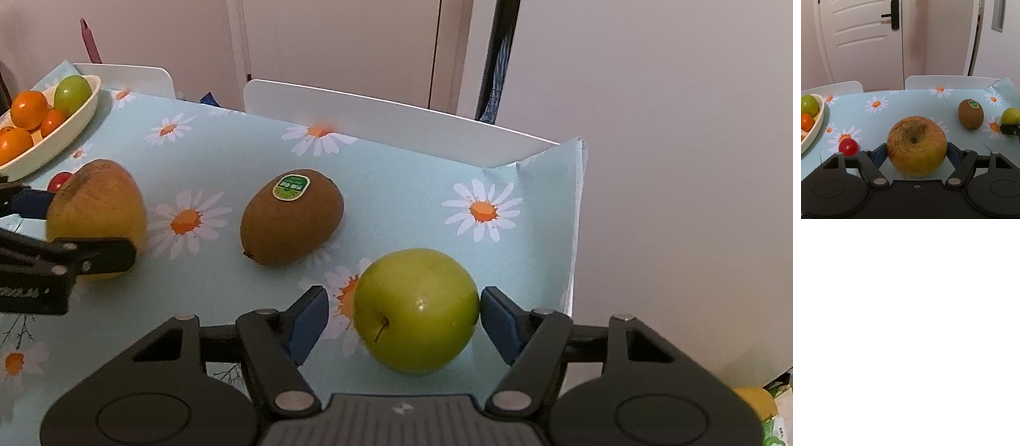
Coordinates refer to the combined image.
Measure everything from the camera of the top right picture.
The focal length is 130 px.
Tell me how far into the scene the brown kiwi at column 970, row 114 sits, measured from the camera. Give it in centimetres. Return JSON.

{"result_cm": 19.3}

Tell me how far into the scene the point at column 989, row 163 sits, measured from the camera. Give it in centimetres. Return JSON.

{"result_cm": 6.9}

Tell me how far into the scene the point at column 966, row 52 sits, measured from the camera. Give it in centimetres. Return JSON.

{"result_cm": 31.4}

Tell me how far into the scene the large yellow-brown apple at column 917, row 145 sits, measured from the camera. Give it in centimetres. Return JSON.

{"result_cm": 11.8}

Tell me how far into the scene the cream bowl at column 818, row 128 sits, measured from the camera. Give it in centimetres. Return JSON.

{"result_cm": 18.8}

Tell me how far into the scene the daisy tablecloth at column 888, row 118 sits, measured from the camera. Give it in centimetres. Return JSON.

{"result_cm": 23.2}

